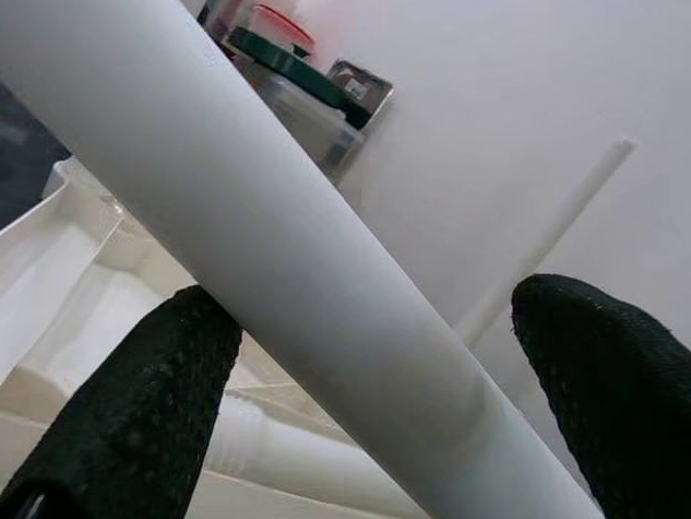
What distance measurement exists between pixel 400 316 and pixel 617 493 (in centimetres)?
4.3

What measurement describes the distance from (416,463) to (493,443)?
1.7cm

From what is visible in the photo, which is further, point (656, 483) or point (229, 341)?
point (229, 341)

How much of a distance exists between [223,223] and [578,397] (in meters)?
0.07

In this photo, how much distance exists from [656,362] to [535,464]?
0.05 m

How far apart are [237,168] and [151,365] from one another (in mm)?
33

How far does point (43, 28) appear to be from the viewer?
0.07 metres

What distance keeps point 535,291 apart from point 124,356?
7.5cm

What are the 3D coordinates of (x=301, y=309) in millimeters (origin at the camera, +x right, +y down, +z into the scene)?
(-8, 9, 80)

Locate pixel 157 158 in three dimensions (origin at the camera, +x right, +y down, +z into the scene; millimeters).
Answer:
(-30, -16, 72)

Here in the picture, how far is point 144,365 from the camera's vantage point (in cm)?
6.4

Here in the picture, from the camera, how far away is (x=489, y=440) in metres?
0.09

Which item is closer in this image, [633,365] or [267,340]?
[633,365]

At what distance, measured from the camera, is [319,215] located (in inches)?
3.19

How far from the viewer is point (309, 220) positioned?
0.261 ft

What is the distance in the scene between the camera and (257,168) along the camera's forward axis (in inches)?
2.99

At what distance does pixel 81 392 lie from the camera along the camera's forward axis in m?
0.06

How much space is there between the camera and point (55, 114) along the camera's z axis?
0.07 meters

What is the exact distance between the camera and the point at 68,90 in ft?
0.23

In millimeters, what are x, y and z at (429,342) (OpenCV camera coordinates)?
(17, 16, 88)
